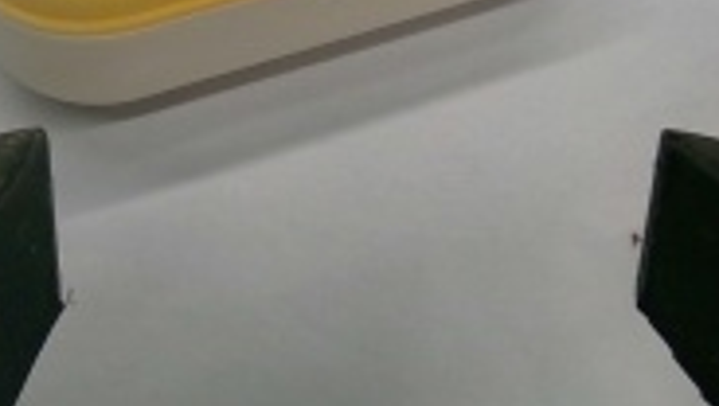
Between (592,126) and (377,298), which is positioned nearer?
(377,298)

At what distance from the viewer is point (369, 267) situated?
0.15 meters

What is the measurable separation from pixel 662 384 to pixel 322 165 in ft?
0.23

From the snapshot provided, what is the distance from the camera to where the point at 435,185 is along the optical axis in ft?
0.53

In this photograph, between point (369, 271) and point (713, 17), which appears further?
point (713, 17)

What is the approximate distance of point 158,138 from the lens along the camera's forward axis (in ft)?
0.52

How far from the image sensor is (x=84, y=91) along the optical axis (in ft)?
0.48

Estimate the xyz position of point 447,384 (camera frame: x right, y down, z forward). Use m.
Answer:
(0.014, 0.029, 0.143)

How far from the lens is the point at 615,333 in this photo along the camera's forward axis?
0.15m

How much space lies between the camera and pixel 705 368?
92 millimetres

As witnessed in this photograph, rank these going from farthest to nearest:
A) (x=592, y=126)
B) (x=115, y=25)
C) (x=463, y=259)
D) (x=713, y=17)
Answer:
(x=713, y=17), (x=592, y=126), (x=463, y=259), (x=115, y=25)

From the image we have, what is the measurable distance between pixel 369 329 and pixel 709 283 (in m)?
0.07

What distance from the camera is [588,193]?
0.17 metres

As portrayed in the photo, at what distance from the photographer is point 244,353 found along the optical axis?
14.0 cm

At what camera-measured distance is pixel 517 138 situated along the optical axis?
0.17 meters

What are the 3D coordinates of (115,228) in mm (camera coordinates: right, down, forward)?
(-44, 5, 148)

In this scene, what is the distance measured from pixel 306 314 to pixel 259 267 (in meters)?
0.01

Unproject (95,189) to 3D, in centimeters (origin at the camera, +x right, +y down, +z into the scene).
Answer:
(-4.8, -0.2, 15.1)

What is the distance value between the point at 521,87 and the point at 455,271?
47 mm

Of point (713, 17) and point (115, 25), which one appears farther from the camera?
point (713, 17)

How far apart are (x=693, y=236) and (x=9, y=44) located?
0.360ft

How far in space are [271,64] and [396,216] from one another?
0.04 metres

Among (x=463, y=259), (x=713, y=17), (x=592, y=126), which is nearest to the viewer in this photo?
(x=463, y=259)
